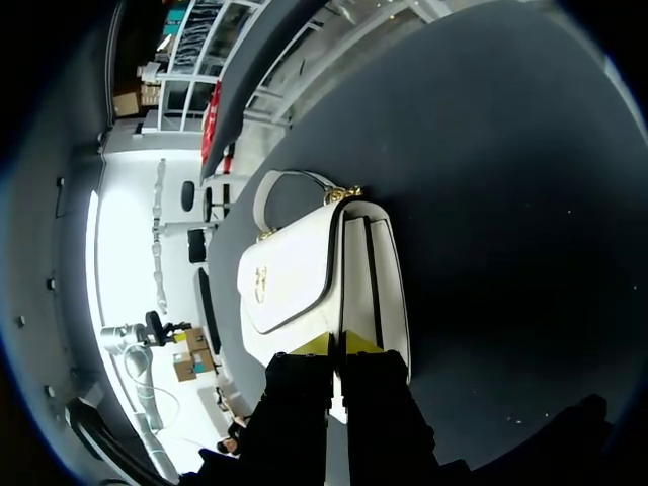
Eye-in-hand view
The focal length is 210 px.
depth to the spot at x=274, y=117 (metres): 1.6
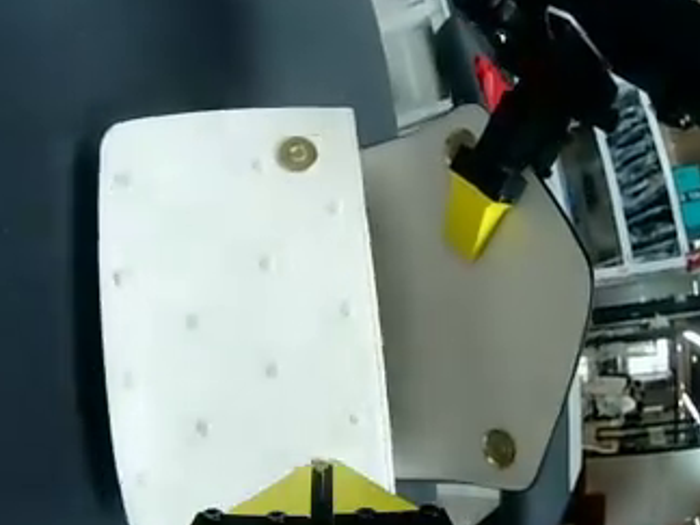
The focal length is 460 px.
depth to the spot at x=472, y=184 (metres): 0.2
